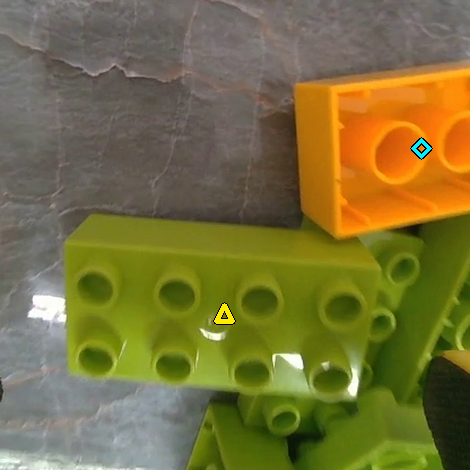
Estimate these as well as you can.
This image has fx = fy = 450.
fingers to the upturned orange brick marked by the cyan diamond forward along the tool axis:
0.8 inches.
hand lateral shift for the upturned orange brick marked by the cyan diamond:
1.7 inches to the right.
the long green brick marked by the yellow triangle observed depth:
3.5 inches.
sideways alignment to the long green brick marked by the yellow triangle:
0.1 inches to the right.
